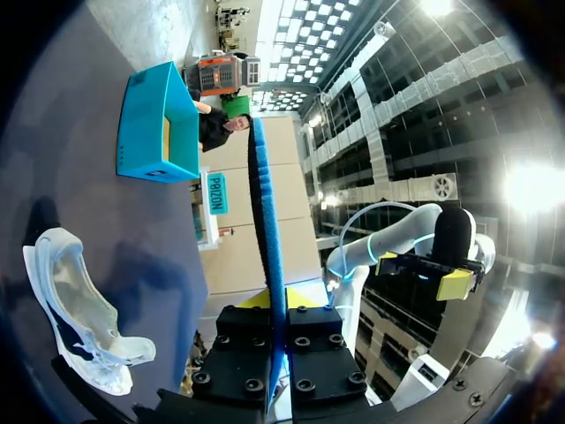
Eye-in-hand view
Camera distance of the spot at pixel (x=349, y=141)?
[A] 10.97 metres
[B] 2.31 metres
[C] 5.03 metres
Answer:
[C] 5.03 metres
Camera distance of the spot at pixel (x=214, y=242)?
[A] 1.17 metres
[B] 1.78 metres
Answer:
[B] 1.78 metres
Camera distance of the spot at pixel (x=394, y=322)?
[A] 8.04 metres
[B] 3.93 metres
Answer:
[B] 3.93 metres
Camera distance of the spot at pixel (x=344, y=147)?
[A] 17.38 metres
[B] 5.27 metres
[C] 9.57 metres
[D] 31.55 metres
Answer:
[B] 5.27 metres
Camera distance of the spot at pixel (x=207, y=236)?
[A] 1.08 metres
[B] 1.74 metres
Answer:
[B] 1.74 metres
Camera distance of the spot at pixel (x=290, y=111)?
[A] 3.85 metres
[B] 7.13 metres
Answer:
[B] 7.13 metres
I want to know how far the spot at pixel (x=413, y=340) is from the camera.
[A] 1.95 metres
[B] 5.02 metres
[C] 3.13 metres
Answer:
[C] 3.13 metres
